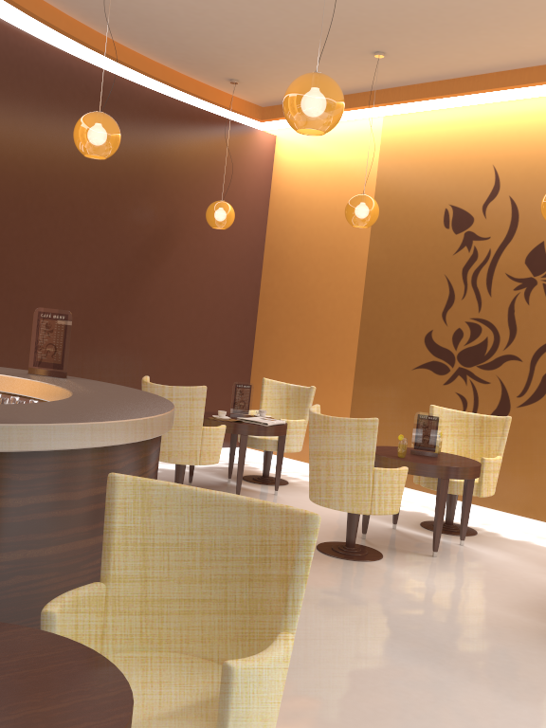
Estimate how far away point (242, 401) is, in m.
7.822
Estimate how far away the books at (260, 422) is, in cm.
762.4
